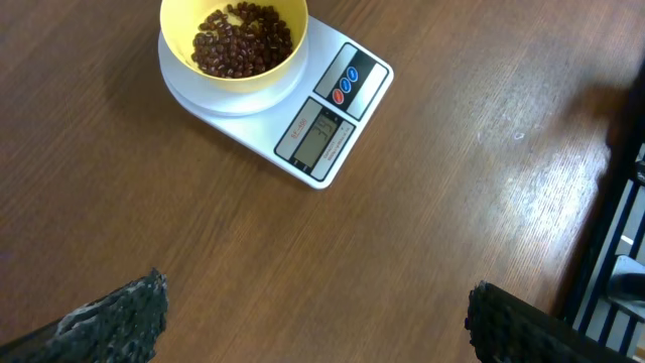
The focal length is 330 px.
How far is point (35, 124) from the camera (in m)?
0.324
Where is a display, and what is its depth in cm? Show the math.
Location: (324, 129)
Edges: (302, 161), (329, 120)
Size in the image = √((329 − 302)² + (161 − 120)²) = 49 px
Actual size ≈ 5.0 cm
Depth = focal length × actual size ÷ size in the image = 330 × 5.0 ÷ 49 = 33.7 cm
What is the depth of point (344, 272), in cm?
31.4
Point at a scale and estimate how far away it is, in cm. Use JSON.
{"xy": [298, 120], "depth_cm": 31.8}
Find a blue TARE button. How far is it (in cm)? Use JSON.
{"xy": [353, 74], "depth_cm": 33.4}
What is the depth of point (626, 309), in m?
0.307
